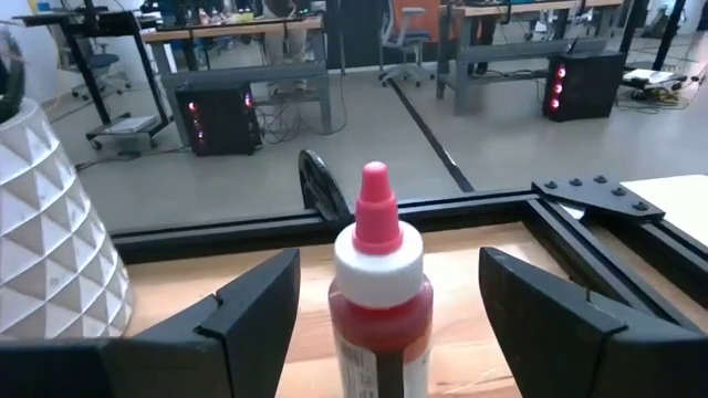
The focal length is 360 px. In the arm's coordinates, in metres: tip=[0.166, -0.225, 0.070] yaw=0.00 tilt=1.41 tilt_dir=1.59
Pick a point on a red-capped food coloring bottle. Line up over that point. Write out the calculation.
Red-capped food coloring bottle: at (379, 287)
Spot straight below the gripper: (394, 261)
Offset right in the image ≈ -0.005 m
Offset up in the image ≈ -0.010 m
Image right, in the arm's axes = (cos(yaw), sin(yaw)) = (cos(0.00), sin(0.00)) = (1.000, 0.000)
Image up, in the arm's axes = (-sin(yaw), cos(yaw)) = (0.000, 1.000)
Move = offset right × image right + offset up × image up = -0.005 × (1.000, 0.000) + (-0.010) × (0.000, 1.000) = (-0.005, -0.010) m
Goal = tip + move = (0.166, -0.225) + (-0.005, -0.010) = (0.161, -0.235) m
Length of the move = √((-0.005)² + (-0.010)²) = 0.011 m
Already lined up (within 0.02 m)? 0.011 < 0.02, so yes
